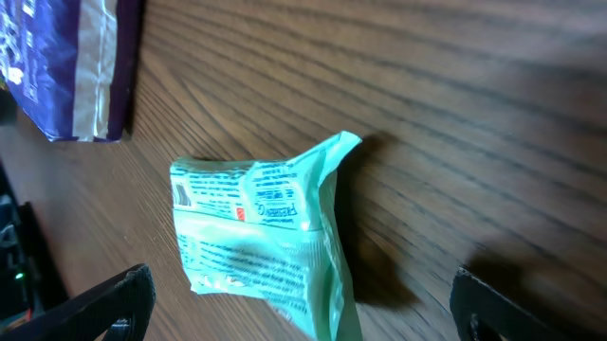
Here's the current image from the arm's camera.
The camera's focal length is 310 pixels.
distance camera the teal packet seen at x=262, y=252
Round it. Roughly 12 cm
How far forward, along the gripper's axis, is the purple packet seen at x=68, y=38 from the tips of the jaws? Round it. Roughly 13 cm
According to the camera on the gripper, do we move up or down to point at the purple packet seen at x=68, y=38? Up
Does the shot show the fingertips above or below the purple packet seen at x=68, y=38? Below
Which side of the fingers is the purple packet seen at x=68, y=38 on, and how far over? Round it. Left: 14 cm
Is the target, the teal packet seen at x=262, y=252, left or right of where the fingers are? Left
